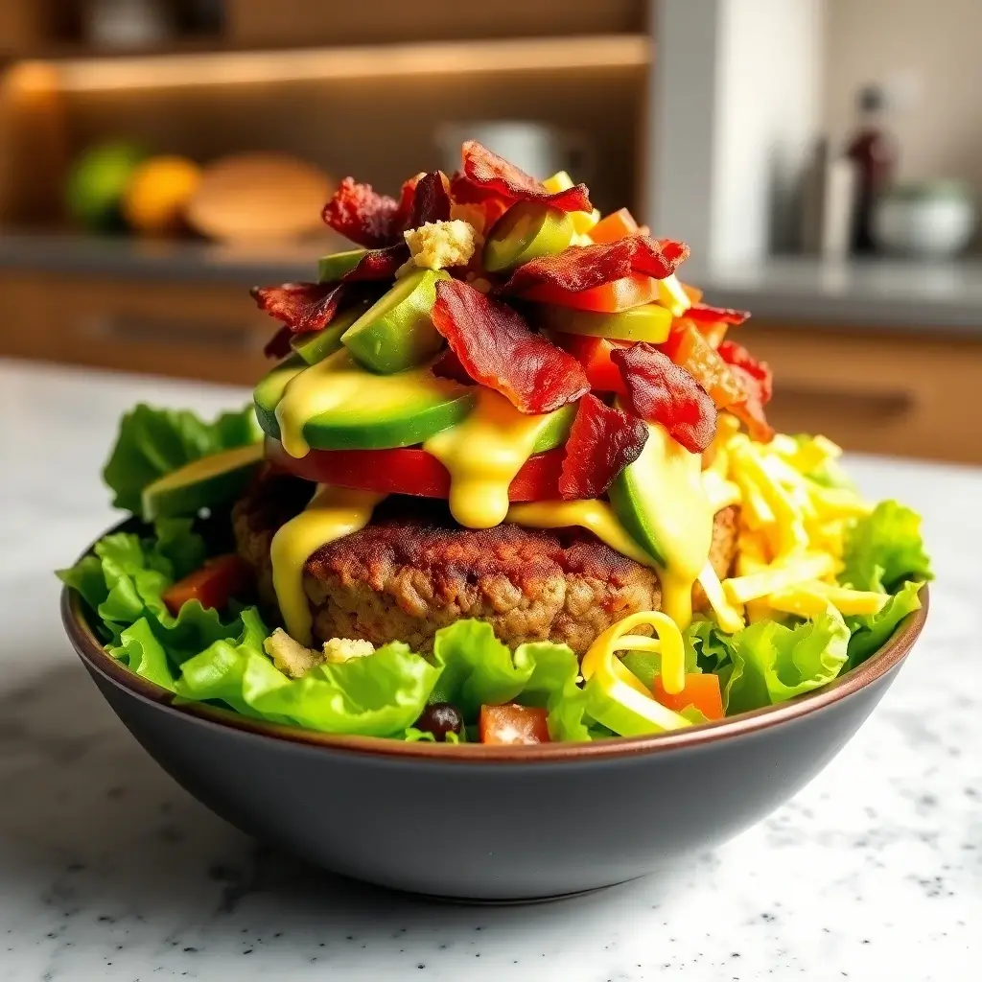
1. What distance is there between the gray ceramic bowl seen at [492, 790] and the tomato slice seen at [410, 472], in millimeters? A rough figure will do. Leave out the unit.
82
2. How far away does the tomato slice seen at [410, 472] sit from the point where this was shot, in millimeters? A rough figure will do. Leave out the unit.
407
3. What depth does the camera see the avocado slice seen at [360, 407] at, in millimeters? A rough figure will do. Leave out the unit.
406
4. Distance from camera to the spot at [943, 790]: does it exceed 200 mm? (yes/no)
Yes
5. Work out how far the burger patty seen at [456, 573] is from the camera's viewpoint. (in millimeters) A rough figure will do. Leave out the unit.
404
6. How far is the gray ceramic bowl seen at [492, 790] from me, looking through this camera, in millimeters? A rough figure will do. Leave out the unit.
353
